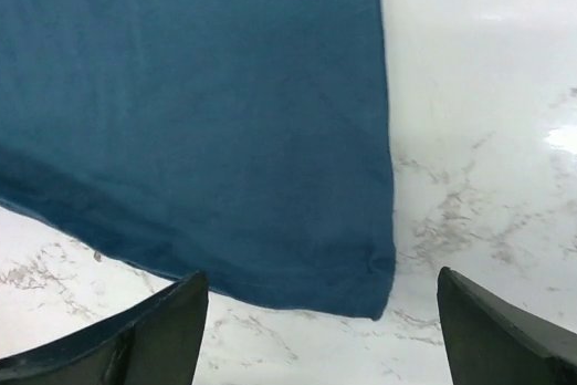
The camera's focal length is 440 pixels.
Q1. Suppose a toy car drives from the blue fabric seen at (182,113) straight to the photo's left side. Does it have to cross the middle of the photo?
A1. no

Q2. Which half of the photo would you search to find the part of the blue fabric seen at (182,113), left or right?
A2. left

